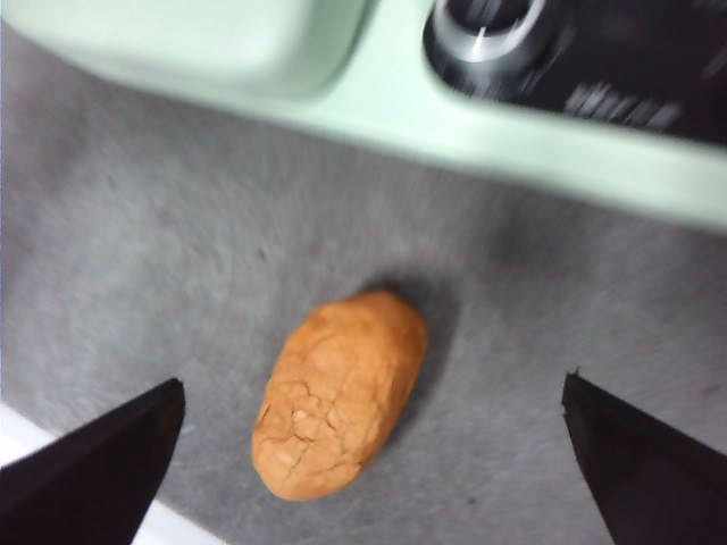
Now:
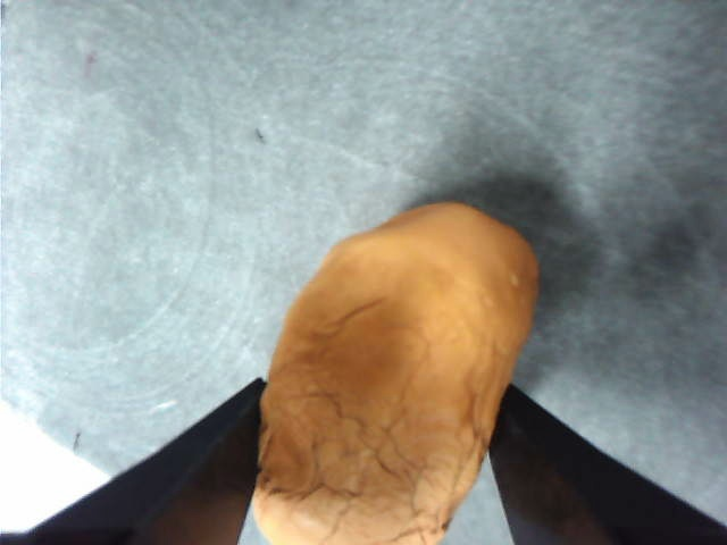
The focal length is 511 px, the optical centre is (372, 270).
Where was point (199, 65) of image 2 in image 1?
[229, 215]
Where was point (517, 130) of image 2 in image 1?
[399, 251]
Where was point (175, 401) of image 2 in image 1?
[194, 426]
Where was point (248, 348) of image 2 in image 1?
[246, 384]
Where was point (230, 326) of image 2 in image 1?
[235, 370]
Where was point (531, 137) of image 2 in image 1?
[406, 255]
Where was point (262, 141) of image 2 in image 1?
[263, 257]
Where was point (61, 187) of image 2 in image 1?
[134, 285]
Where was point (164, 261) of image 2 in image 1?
[196, 330]
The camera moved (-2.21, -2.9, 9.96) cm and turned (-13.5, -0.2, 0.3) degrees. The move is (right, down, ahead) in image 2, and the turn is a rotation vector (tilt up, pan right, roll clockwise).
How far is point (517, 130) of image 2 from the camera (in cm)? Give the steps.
In image 1: (399, 251)
Lens distortion: small
With the camera's turn undone = (399, 251) rotated by (13.5, 0.2, -0.3) degrees = (401, 127)
Parallax in x = 401 − 517 = -116 px
Pixels from centre = 401 − 372 = 29 px
Depth = (focal length × move right − pixels from centre × move ahead) / parallax = (511 × (-2.21) − 29 × 9.96) / (-116) = (-1129.31 − 288.84) / (-116) = -1418.15 / (-116) = 12.2 cm
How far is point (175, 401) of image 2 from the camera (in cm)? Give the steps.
In image 1: (194, 426)
Lens distortion: small
With the camera's turn undone = (194, 426) rotated by (13.5, 0.2, -0.3) degrees = (204, 302)
Parallax in y = 302 − 401 = -99 px
Pixels from centre = 302 − 270 = 32 px
Depth = (focal length × move down − pixels from centre × move ahead) / parallax = (511 × (-2.9) − 32 × 9.96) / (-99) = (-1481.9 − 318.72) / (-99) = -1800.62 / (-99) = 18.2 cm
